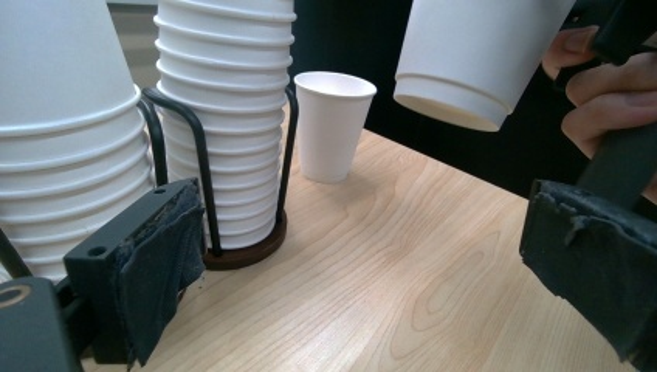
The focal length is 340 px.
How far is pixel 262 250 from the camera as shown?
27.3cm

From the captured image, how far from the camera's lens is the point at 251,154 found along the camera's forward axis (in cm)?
23.3

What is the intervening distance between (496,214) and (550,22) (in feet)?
0.901

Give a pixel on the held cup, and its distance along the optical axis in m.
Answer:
(471, 53), 0.149 m

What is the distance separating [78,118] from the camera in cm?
14.2

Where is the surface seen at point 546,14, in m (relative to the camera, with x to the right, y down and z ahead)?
(0.094, -0.074, 0.145)

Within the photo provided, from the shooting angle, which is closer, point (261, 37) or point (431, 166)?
point (261, 37)

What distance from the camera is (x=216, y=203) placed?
0.240 metres

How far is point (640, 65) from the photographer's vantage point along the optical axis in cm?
14.4

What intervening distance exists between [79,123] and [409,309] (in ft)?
0.771

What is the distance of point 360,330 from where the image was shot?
0.233m

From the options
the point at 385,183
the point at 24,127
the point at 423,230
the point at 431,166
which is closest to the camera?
the point at 24,127

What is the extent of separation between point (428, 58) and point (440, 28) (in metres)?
0.013

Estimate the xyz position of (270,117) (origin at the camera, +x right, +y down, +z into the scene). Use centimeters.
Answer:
(-3.9, -4.7, 22.9)

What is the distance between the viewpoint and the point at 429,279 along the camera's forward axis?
283mm

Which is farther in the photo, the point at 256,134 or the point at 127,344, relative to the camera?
the point at 256,134

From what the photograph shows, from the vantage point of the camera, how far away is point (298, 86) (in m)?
0.345

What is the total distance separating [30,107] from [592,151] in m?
0.252
